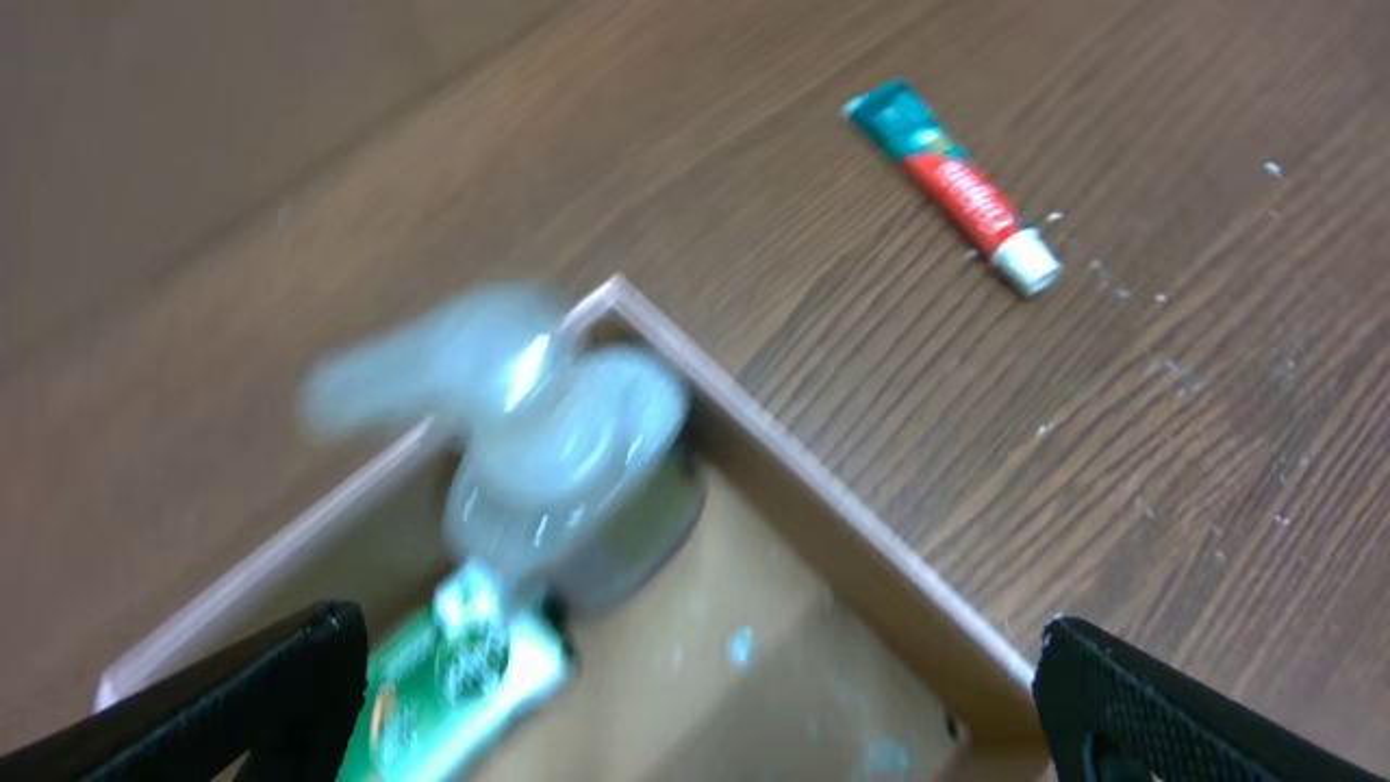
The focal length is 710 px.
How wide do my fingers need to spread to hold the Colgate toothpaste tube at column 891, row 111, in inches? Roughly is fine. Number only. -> 1
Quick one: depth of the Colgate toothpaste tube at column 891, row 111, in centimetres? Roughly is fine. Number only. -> 37
